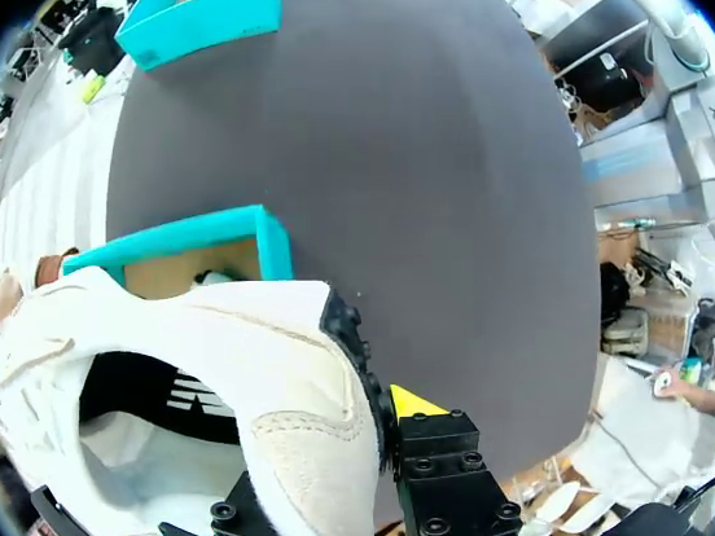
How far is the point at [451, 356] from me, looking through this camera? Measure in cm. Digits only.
39.5

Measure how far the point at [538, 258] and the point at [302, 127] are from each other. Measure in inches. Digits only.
17.9

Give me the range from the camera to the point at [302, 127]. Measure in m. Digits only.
0.368

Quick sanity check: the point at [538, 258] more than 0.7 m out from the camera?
no

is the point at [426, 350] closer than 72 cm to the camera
yes

